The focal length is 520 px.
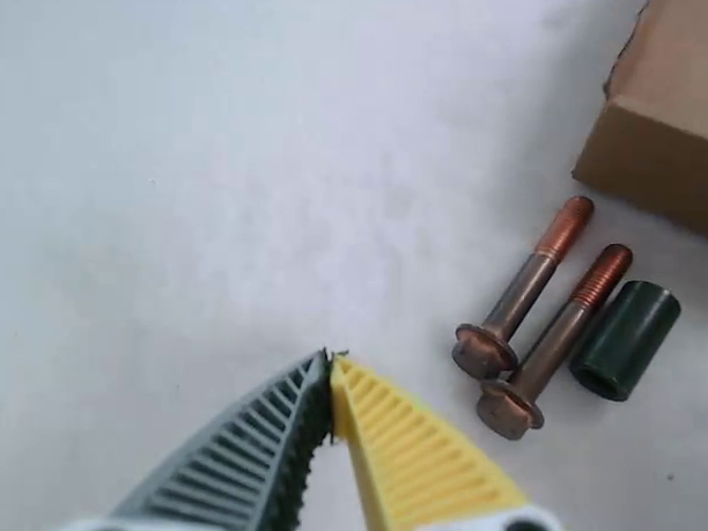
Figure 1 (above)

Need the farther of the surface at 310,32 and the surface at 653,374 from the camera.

surface at 310,32

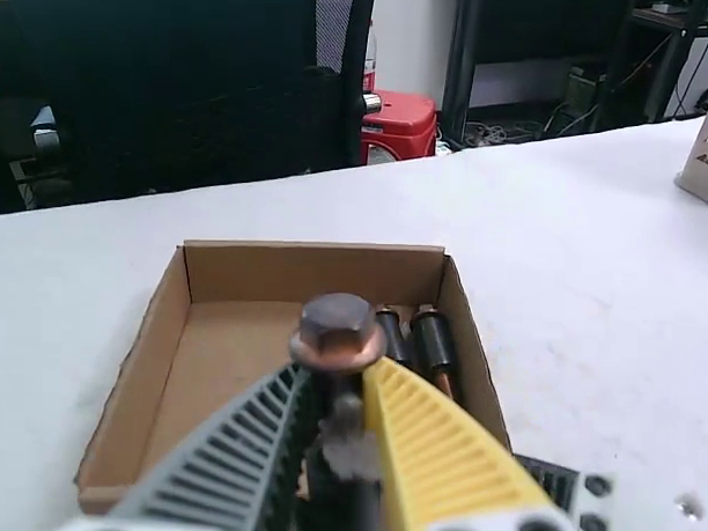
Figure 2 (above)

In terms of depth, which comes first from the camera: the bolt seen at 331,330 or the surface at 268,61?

bolt seen at 331,330

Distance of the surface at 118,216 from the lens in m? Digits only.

0.386

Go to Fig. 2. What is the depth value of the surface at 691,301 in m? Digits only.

0.320

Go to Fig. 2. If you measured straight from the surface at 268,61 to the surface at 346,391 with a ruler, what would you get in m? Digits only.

0.645

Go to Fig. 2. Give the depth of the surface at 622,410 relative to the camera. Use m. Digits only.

0.256

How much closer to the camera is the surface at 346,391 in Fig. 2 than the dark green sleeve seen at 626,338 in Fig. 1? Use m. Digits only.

0.034

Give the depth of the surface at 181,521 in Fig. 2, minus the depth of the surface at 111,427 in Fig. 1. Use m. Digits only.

-0.088

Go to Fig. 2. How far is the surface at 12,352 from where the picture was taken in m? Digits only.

0.283

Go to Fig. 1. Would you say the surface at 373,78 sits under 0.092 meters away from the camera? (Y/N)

N

